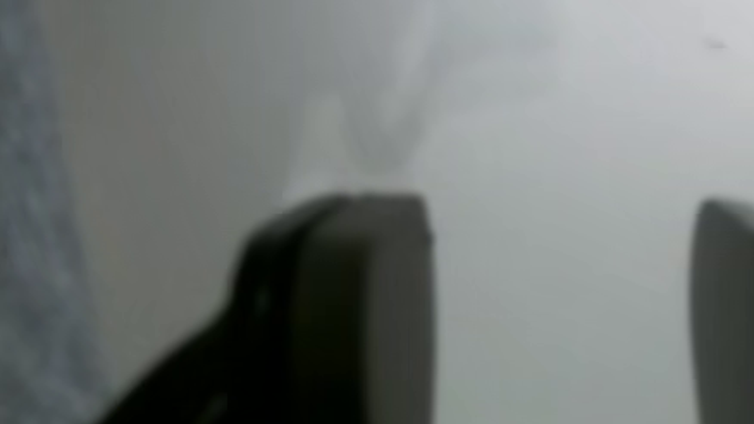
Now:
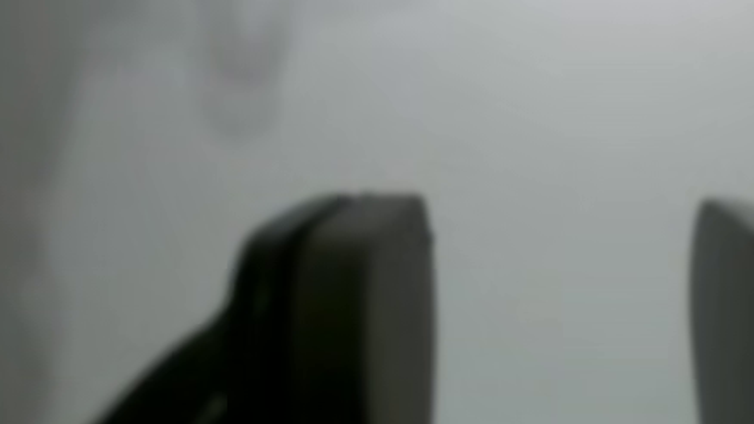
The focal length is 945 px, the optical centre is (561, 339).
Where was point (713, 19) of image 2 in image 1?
out of view
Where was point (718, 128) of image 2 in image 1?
out of view
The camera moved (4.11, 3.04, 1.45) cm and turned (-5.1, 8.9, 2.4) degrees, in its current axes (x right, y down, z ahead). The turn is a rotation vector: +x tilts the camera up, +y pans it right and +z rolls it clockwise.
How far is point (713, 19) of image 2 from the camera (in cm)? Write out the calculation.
Same point in image 1: out of view, so can't triangulate
Estimated depth ≈ 29.6 cm
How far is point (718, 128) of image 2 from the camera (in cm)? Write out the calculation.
Same point in image 1: out of view, so can't triangulate
Estimated depth ≈ 29.8 cm
